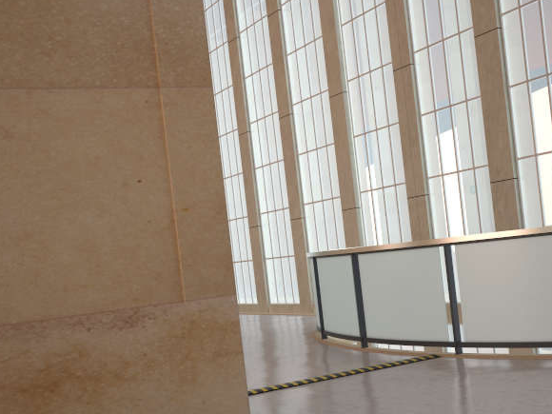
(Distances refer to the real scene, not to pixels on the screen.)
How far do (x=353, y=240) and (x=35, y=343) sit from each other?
18.8 meters

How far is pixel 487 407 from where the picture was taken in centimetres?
845

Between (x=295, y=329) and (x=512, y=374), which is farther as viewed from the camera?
(x=295, y=329)

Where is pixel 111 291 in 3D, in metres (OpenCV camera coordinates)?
(-1.52, 0.78, 7.78)

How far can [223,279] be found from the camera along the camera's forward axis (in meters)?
8.28

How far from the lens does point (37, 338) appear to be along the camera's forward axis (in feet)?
24.3

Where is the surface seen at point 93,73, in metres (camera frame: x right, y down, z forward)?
(-1.68, -1.23, 7.93)

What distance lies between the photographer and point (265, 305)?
31160 millimetres

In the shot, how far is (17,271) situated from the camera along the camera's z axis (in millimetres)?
7410

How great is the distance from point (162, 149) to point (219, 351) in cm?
203

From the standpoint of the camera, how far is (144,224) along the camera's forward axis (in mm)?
7996

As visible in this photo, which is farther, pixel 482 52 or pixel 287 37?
pixel 287 37

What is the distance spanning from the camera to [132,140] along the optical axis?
8035mm

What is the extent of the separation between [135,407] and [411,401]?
10.6 ft

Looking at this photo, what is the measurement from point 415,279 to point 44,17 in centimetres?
734

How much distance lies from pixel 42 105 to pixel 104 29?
3.12 ft

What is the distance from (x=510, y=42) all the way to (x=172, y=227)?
13.7 m

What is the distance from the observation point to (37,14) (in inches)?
305

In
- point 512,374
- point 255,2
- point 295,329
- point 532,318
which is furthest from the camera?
point 255,2

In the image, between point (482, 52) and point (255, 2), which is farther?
point (255, 2)

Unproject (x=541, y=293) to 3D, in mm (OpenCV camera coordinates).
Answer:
(3608, 1177, 11343)

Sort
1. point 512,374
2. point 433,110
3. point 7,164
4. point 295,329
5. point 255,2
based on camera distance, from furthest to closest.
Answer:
point 255,2
point 433,110
point 295,329
point 512,374
point 7,164

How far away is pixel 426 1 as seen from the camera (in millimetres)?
22103
